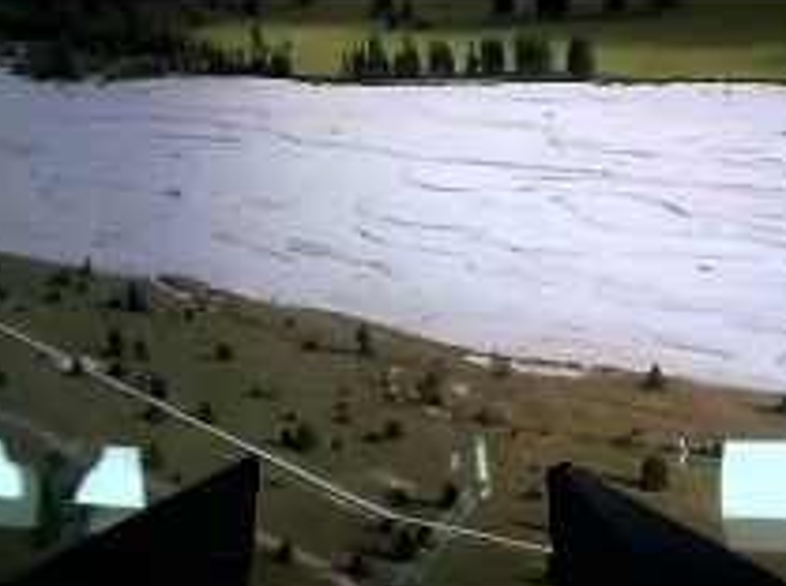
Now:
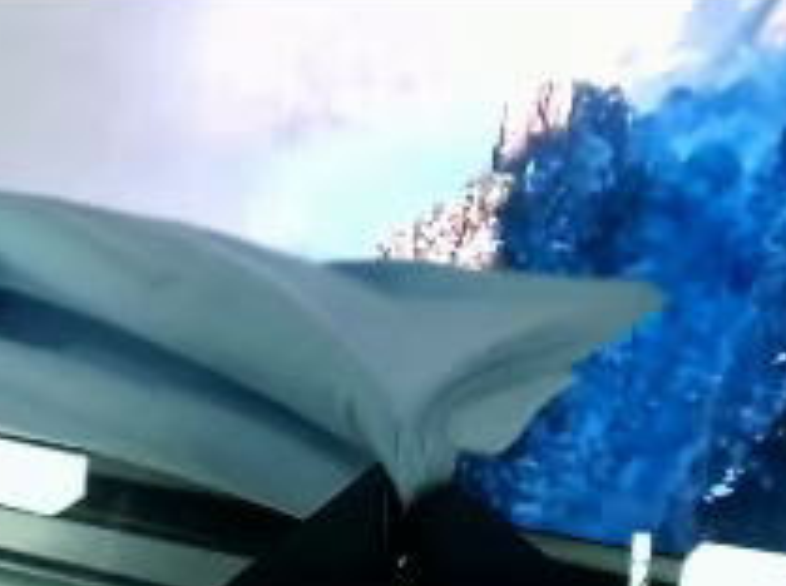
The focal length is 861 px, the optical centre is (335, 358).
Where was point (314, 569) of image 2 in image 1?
on the gripper
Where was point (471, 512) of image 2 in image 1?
on the gripper
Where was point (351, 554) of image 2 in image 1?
on the gripper
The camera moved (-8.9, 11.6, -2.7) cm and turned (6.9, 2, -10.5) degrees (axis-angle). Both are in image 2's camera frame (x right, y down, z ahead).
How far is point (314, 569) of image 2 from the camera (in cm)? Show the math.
Same point in image 1: it moves with the camera, so can't triangulate
Estimated depth ≈ 11.5 cm
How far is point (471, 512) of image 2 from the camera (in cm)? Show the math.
Same point in image 1: it moves with the camera, so can't triangulate
Estimated depth ≈ 13.8 cm
